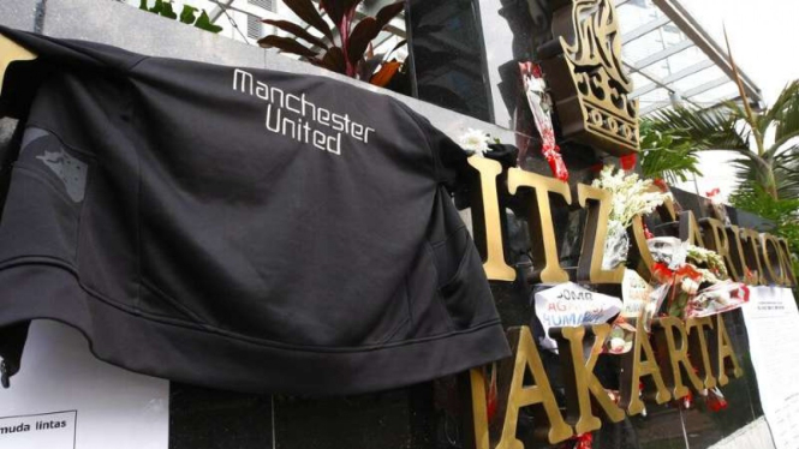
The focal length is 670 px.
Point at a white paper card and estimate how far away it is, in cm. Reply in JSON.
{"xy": [572, 309], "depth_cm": 218.0}
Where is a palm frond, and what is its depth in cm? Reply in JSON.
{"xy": [704, 127], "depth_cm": 489.7}
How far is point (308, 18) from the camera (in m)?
2.865
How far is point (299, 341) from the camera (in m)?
1.446
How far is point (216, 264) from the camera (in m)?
1.386
